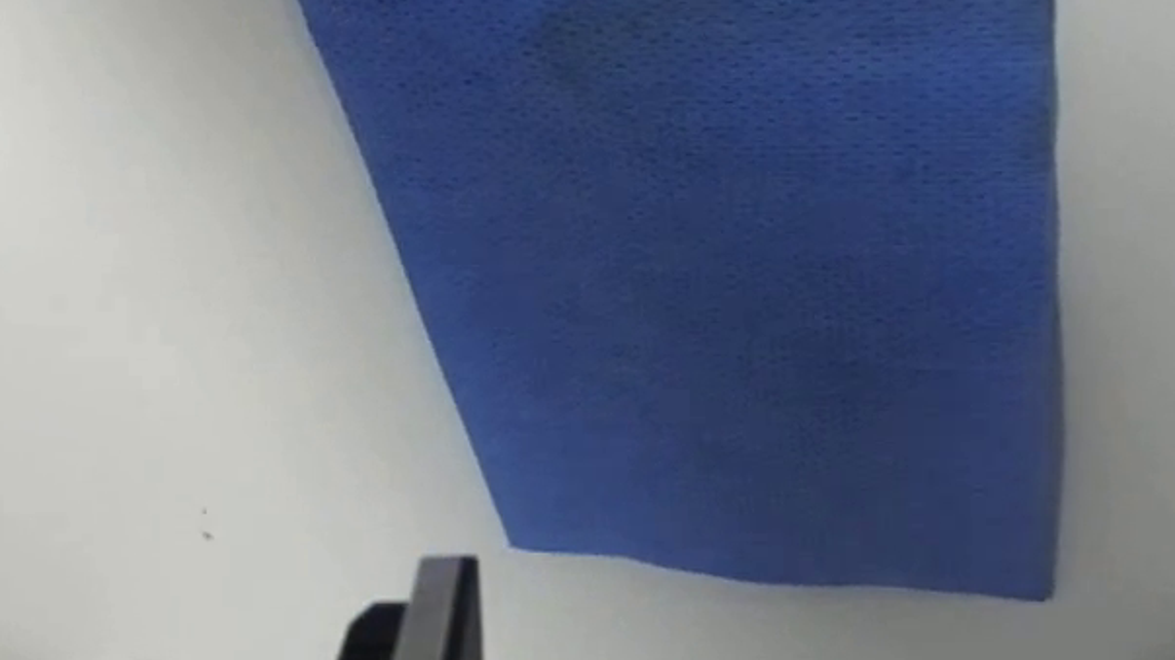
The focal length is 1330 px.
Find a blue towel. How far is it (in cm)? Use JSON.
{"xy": [686, 53], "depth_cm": 33.2}
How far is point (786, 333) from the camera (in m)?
0.386
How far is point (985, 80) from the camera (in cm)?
30.9
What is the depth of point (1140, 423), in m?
0.365
